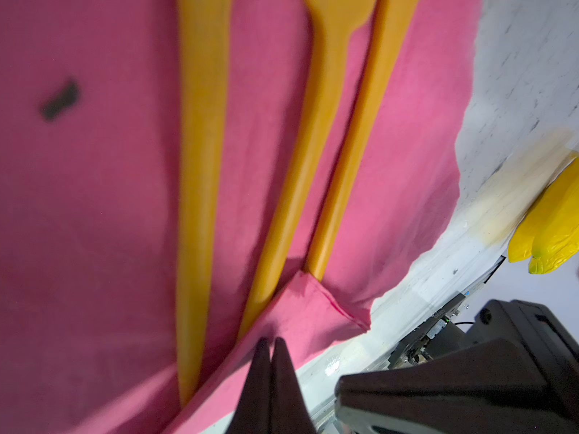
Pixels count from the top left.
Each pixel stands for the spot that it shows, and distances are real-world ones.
spatial distance the spot at (549, 258) to the spot at (499, 29) = 44.4 centimeters
depth to the spot at (549, 258) = 39.2 centimeters
the spot at (200, 378) z distance from camera = 8.2 centimeters
lens-to-spot at (222, 411) distance = 10.0 centimeters
measured depth of the spot at (499, 29) = 9.5 centimeters
viewer distance to the spot at (412, 347) = 38.1 centimeters
